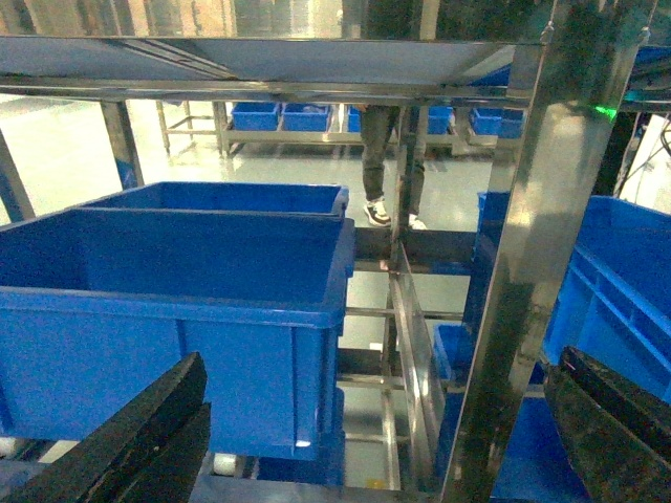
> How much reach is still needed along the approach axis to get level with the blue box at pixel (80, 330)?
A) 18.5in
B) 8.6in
B
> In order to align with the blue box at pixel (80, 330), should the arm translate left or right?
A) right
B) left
B
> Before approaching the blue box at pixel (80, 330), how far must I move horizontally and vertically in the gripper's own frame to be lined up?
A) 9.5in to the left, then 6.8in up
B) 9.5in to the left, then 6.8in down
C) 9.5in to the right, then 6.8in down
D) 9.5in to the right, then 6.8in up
B
